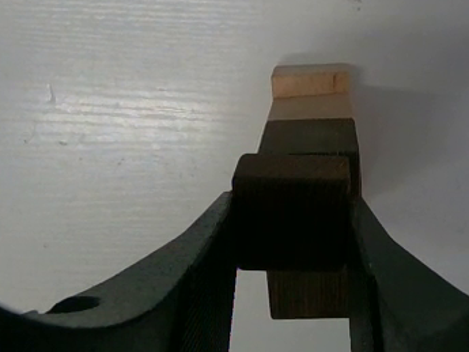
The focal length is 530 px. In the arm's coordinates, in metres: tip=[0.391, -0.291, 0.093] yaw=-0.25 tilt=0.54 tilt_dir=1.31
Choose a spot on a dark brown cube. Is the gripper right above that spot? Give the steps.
Dark brown cube: at (292, 223)
Spot straight below the gripper: (293, 201)
Offset right in the picture: about 0.000 m
Offset up in the picture: about -0.002 m
Picture right, in the arm's axes = (cos(yaw), sin(yaw)) = (cos(-0.25), sin(-0.25)) = (0.969, -0.247)
Picture up, in the arm's axes = (-sin(yaw), cos(yaw)) = (0.247, 0.969)
Move = offset right * picture right + offset up * picture up = 0.000 * (0.969, -0.247) + (-0.002) * (0.247, 0.969) = (0.000, -0.002) m
New position = tip + move = (0.391, -0.291) + (0.000, -0.002) = (0.391, -0.293) m
Length of the move = sqrt(0.000^2 + (-0.002)^2) = 0.002 m
Lined up (within 0.02 m)? 0.002 < 0.02, so yes
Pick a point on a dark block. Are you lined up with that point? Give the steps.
Dark block: at (310, 139)
Spot straight below the gripper: (293, 201)
Offset right in the picture: about 0.005 m
Offset up in the picture: about 0.010 m
Picture right, in the arm's axes = (cos(yaw), sin(yaw)) = (cos(-0.25), sin(-0.25)) = (0.969, -0.247)
Picture up, in the arm's axes = (-sin(yaw), cos(yaw)) = (0.247, 0.969)
Move = offset right * picture right + offset up * picture up = 0.005 * (0.969, -0.247) + 0.010 * (0.247, 0.969) = (0.007, 0.008) m
New position = tip + move = (0.391, -0.291) + (0.007, 0.008) = (0.398, -0.283) m
Length of the move = sqrt(0.007^2 + 0.008^2) = 0.011 m
Lined up (within 0.02 m)? 0.011 < 0.02, so yes
